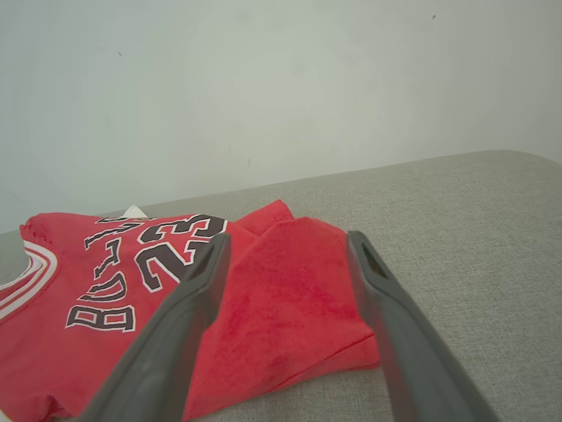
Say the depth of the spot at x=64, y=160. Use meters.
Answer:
0.670 m
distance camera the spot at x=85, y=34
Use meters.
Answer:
0.562 m
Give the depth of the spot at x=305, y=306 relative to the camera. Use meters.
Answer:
0.178 m
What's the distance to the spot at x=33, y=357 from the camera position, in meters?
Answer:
0.218 m
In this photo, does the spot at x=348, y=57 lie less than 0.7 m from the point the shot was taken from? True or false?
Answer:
true
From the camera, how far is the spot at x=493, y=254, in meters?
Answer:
0.223 m
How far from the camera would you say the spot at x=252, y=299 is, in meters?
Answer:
0.190 m
